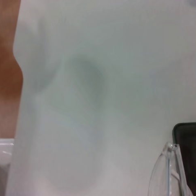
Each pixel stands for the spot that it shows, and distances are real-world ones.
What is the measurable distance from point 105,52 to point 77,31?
0.175 ft

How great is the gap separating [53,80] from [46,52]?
46 mm

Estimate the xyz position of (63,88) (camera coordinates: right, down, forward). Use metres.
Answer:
(-0.043, -0.012, 0.310)

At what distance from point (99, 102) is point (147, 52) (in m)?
0.09

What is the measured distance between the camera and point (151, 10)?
0.33m

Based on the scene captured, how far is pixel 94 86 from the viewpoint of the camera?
30.6 cm

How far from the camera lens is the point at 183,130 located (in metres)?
0.26

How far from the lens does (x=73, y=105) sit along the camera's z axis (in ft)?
0.99

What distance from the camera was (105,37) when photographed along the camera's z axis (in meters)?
0.33

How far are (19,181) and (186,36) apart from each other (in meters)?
0.26

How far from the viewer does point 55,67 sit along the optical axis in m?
0.32

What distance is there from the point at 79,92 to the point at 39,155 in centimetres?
8.8

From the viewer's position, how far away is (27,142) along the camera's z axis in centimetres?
29.2

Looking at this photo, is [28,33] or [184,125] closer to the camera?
[184,125]

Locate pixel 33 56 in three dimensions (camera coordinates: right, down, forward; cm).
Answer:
(-8.7, -5.6, 33.4)

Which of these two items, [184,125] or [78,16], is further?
[78,16]

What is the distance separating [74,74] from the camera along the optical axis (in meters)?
0.32

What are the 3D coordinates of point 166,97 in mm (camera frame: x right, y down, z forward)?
(79, -1, 289)

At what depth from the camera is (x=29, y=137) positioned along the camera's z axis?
294mm

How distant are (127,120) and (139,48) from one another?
9.6cm
